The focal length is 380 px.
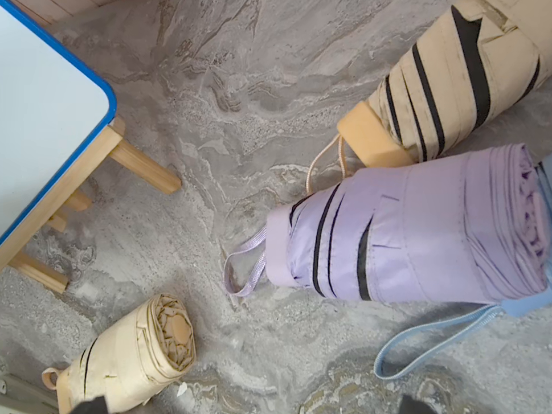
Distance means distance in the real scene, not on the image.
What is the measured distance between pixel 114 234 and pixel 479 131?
342mm

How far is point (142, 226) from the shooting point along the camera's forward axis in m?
0.377

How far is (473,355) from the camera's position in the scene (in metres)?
0.219

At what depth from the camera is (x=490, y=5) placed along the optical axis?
20.8cm

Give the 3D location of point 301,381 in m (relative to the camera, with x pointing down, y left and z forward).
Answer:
(0.111, -0.016, 0.265)

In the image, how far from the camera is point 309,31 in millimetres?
321

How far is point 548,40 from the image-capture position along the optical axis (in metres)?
0.200

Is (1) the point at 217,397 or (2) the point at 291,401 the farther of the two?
(1) the point at 217,397

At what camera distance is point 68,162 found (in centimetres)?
30.8

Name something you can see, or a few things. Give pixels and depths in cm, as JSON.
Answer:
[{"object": "lilac umbrella", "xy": [411, 226], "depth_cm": 18.6}]

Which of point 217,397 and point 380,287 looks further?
point 217,397

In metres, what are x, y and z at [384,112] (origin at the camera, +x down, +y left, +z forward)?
(-0.054, -0.065, 0.236)

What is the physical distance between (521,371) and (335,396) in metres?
0.105

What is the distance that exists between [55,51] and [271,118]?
0.543 ft

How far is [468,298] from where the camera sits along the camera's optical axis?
18.6cm

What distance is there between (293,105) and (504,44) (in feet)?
0.496

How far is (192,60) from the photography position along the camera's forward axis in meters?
0.389

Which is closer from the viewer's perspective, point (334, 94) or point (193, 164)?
point (334, 94)
